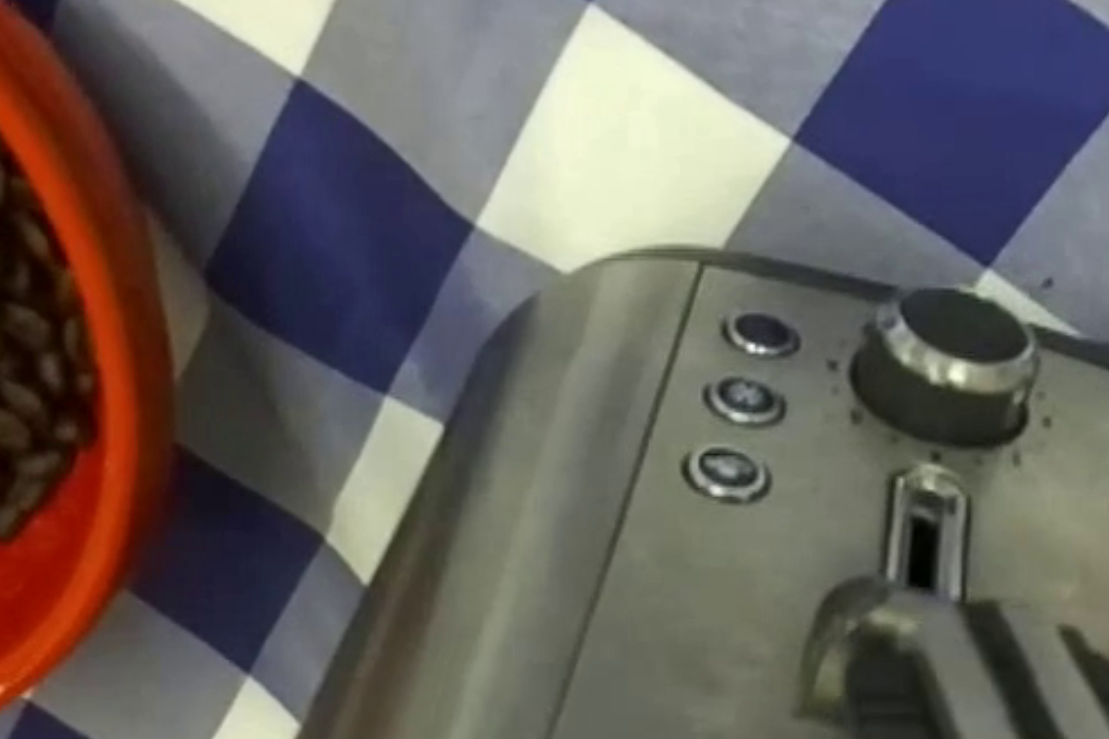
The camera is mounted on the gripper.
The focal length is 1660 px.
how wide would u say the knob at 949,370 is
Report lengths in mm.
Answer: 25
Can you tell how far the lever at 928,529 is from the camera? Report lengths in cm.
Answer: 23.0
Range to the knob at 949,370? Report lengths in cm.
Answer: 24.1
